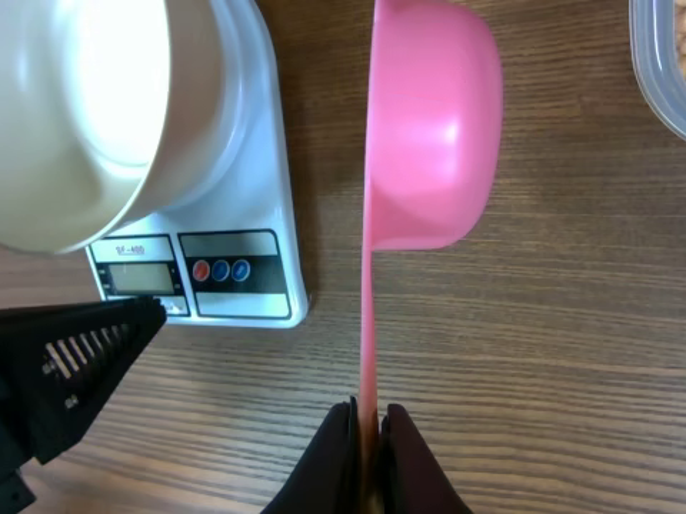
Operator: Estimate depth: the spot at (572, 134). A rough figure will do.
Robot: 213mm or so.
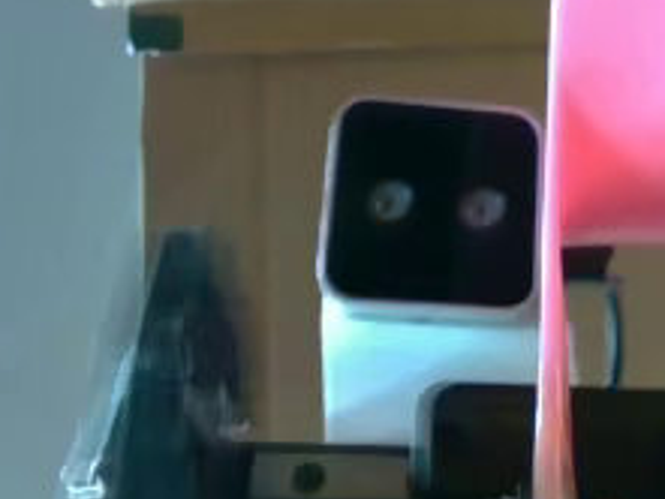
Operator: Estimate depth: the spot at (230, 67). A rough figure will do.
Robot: 1101mm or so.
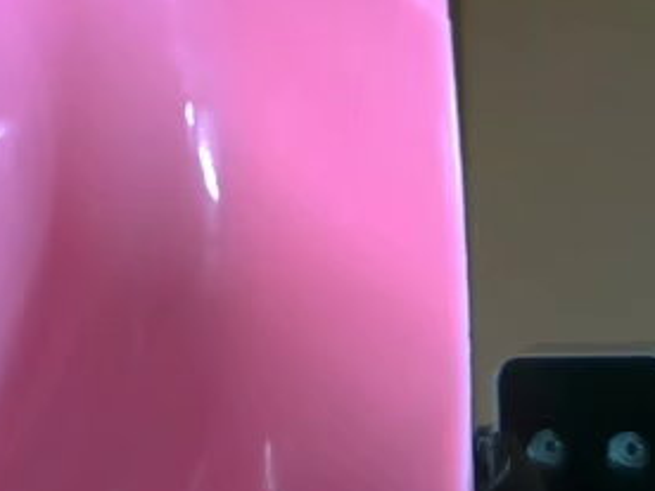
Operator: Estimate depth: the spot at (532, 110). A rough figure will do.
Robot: 791mm or so.
